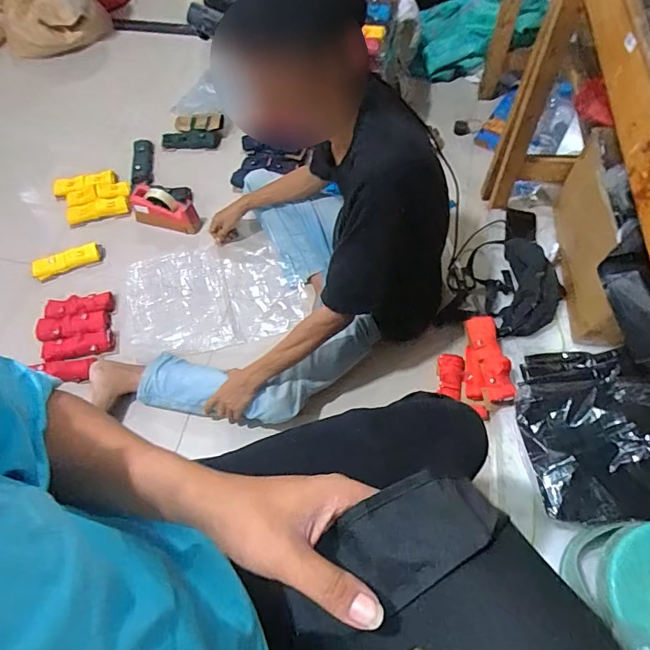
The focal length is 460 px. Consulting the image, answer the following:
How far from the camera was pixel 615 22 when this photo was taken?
0.64m

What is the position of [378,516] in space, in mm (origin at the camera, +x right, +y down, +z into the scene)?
(35, 126, 304)

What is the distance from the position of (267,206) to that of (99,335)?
558 mm

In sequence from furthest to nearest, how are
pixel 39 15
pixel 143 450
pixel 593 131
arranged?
1. pixel 39 15
2. pixel 593 131
3. pixel 143 450

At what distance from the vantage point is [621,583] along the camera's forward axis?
0.71 m

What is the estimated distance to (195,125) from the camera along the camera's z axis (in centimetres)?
150.8

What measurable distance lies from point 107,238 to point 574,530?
1.36 metres

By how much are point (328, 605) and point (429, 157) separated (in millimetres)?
748

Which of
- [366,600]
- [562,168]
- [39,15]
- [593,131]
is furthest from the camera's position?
[39,15]

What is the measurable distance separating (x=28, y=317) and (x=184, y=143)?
0.72 metres

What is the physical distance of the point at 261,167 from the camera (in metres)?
1.41

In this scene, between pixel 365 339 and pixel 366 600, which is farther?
pixel 365 339

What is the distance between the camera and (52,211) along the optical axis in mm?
1396

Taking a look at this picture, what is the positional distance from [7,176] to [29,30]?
0.58 m

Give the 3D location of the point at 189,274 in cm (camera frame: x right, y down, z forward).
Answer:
(-38.1, -14.2, 130.7)

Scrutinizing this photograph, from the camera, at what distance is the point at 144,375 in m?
1.10

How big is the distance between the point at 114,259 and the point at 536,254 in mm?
1115

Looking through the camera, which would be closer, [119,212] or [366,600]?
[366,600]

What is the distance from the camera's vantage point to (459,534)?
0.30 m

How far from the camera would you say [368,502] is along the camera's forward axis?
1.018 ft

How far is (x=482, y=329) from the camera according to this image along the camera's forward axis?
3.540 ft

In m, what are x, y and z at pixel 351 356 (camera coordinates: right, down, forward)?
(0.061, 0.072, 1.062)

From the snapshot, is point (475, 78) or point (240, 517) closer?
point (240, 517)
